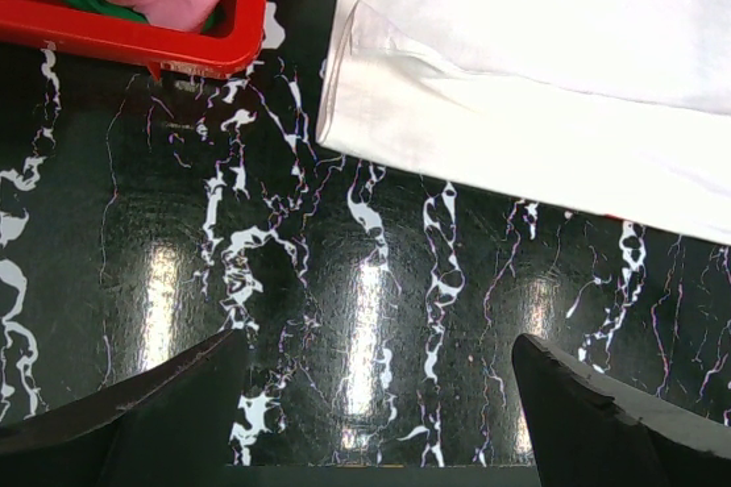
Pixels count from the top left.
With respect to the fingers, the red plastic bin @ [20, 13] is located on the left.
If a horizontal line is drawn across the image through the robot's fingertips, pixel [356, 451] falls below it.
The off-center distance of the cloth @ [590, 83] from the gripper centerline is 0.156 meters right.
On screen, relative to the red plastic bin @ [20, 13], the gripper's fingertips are lower.
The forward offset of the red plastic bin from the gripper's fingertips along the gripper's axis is 0.156 meters.
